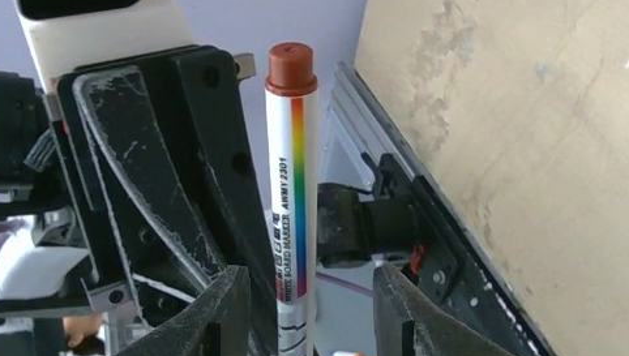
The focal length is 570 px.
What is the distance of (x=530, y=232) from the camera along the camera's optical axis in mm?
485

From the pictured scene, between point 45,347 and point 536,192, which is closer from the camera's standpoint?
point 536,192

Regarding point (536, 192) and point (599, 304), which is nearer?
point (599, 304)

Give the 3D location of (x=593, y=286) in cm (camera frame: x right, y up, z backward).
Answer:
(21.1, -8.2, -41.9)

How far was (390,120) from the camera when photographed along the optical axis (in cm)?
74.8

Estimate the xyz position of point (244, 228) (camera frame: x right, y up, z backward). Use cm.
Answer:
(-2.4, -1.8, -19.7)

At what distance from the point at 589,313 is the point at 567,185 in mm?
100

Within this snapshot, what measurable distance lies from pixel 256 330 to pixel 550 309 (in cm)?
36.7

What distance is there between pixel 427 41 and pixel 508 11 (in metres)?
0.135

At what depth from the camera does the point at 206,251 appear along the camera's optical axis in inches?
7.34

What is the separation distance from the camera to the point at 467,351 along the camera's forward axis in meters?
0.085

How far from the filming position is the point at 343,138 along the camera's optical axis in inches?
33.27

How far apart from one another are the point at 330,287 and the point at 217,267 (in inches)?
30.63

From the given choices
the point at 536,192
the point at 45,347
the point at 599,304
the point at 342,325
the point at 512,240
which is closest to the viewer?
the point at 599,304

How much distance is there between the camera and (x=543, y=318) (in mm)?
474

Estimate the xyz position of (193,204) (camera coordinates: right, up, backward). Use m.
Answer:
(-0.041, -0.009, -0.192)

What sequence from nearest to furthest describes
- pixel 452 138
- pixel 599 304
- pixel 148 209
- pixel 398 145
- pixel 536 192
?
1. pixel 148 209
2. pixel 599 304
3. pixel 536 192
4. pixel 452 138
5. pixel 398 145

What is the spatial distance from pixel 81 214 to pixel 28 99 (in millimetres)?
76

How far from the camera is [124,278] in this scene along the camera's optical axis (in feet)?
0.738

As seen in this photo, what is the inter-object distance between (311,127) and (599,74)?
1.191ft

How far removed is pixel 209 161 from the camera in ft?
0.650

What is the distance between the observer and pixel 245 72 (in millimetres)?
227

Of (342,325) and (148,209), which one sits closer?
(148,209)
